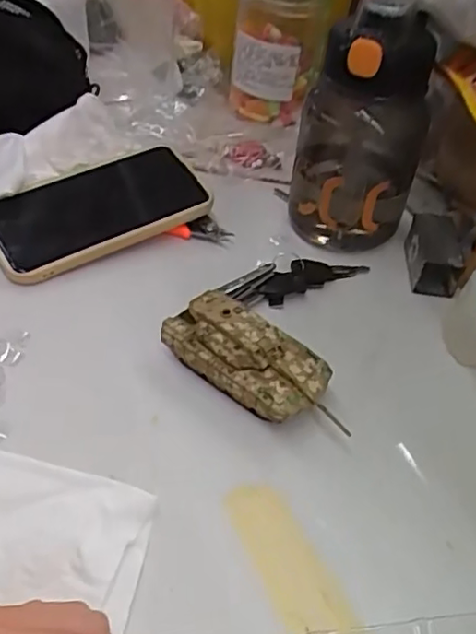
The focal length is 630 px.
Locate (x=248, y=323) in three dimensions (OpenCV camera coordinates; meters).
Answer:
(0.006, 0.004, 0.361)

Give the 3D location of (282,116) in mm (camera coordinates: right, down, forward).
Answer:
(43, -192, 604)

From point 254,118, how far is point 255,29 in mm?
78

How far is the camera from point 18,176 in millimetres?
450

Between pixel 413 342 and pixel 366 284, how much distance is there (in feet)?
0.199

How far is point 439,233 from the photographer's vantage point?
0.455m

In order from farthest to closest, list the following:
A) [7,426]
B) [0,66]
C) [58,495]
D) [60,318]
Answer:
1. [0,66]
2. [60,318]
3. [7,426]
4. [58,495]

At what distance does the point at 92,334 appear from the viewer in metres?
0.389

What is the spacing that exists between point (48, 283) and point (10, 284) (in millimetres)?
24

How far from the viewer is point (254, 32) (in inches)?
22.71

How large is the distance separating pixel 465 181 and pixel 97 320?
285 millimetres

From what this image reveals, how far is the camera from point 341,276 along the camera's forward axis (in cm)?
45.4

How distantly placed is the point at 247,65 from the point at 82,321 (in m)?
0.310

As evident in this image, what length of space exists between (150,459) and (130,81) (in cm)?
46.1

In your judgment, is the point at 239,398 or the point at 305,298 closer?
the point at 239,398

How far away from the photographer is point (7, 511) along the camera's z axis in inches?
11.78

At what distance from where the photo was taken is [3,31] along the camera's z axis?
499mm

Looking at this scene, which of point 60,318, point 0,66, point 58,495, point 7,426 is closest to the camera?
point 58,495

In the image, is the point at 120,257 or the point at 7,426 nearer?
the point at 7,426

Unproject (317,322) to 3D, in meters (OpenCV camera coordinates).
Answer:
(0.053, 0.004, 0.416)

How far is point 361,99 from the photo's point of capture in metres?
0.411

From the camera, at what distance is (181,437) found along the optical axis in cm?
34.1

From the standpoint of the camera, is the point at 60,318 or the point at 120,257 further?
the point at 120,257
